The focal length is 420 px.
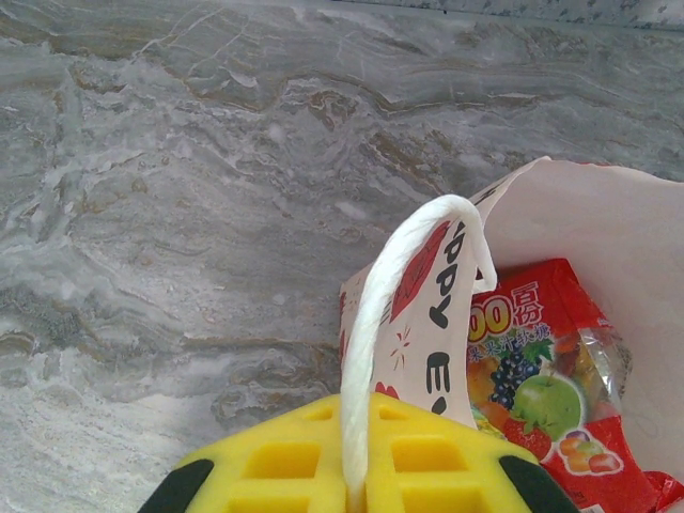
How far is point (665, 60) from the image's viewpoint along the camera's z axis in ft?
1.89

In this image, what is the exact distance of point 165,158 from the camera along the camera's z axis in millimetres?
399

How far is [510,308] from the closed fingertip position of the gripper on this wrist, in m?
0.20

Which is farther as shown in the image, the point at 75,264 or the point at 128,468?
the point at 75,264

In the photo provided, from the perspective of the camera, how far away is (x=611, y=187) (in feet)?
0.60

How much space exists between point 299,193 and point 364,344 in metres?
0.36

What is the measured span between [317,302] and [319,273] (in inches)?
1.13

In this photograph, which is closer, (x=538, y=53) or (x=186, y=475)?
(x=186, y=475)

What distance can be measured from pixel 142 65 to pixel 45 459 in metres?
0.36

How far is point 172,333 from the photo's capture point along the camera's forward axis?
0.36 m

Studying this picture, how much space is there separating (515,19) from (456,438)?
61.7 centimetres

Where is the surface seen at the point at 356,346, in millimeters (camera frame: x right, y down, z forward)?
(1, 13, 63)

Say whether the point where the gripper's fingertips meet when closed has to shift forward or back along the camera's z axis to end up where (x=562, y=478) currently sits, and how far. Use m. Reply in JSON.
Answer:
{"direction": "forward", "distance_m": 0.130}

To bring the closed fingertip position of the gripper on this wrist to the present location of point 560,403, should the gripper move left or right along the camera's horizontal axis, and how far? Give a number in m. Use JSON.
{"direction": "right", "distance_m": 0.116}

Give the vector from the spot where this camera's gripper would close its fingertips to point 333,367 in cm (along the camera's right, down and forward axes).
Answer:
(-1.3, 6.3, 28.3)

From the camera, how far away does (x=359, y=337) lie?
0.06 meters

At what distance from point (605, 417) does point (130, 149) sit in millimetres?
427

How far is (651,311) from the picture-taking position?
248 millimetres

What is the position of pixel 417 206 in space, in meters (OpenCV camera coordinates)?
(0.073, -0.052, 0.437)

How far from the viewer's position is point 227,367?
0.36 meters

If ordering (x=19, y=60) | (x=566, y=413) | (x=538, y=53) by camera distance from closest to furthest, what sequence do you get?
(x=566, y=413) < (x=19, y=60) < (x=538, y=53)

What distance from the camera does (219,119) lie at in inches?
16.58

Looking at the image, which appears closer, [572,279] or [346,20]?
[572,279]

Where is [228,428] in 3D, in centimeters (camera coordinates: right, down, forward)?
(-9.9, 14.2, 34.6)

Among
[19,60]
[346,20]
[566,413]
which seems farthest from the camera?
[346,20]

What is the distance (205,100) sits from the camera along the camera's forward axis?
1.391 feet

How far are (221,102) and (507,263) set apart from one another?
32.2 centimetres
